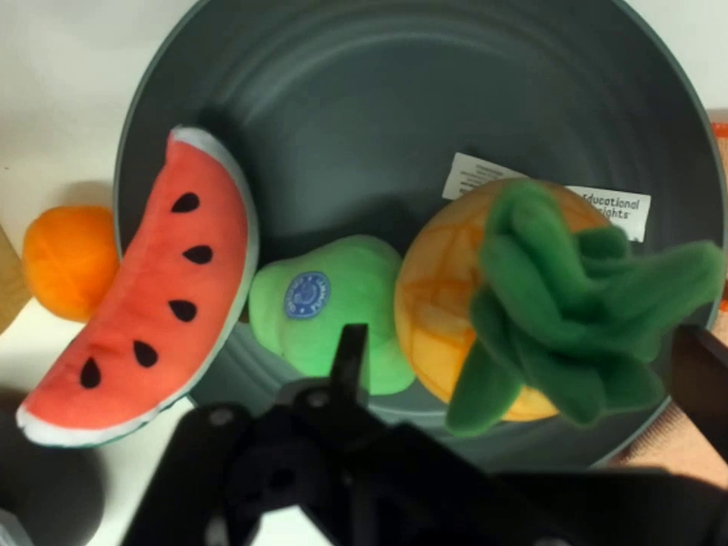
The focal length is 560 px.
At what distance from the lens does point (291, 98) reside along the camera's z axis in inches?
9.28

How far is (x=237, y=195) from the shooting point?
0.750 ft

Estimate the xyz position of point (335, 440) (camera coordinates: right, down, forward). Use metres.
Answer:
(-0.005, 0.030, 0.101)

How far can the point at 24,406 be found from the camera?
0.716 feet

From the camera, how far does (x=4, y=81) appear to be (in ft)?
0.886

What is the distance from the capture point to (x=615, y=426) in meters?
0.243

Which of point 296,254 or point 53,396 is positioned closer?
point 53,396

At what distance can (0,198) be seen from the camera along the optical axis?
29.4cm

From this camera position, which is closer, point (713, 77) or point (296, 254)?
point (713, 77)

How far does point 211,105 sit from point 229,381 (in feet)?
0.443

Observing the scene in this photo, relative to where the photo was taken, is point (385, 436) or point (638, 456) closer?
point (385, 436)

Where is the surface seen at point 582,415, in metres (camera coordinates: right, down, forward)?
(0.045, 0.030, 0.112)

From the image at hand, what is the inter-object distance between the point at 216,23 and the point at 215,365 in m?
0.158

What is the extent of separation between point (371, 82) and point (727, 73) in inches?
5.53

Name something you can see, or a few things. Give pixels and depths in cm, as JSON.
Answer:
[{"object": "orange", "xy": [72, 262], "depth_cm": 25.5}, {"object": "watermelon slice", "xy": [162, 303], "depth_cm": 22.4}]

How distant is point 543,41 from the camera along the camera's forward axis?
0.653 feet

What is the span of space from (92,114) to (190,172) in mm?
84

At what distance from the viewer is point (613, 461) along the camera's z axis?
25.8cm
